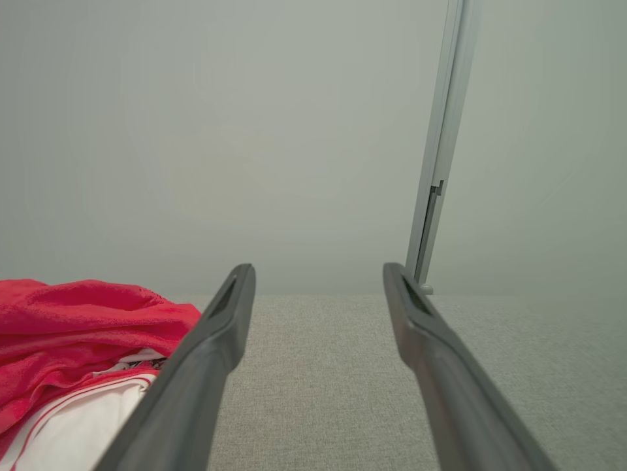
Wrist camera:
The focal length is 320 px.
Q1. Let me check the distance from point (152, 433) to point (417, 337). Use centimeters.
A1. 5.9 cm

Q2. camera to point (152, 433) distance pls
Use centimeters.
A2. 5.6 cm

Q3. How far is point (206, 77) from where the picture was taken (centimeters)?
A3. 61.7 cm

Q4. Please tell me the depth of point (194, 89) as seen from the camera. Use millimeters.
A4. 621 mm

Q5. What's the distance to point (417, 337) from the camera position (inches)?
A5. 3.0 in

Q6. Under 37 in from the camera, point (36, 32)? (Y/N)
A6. Y

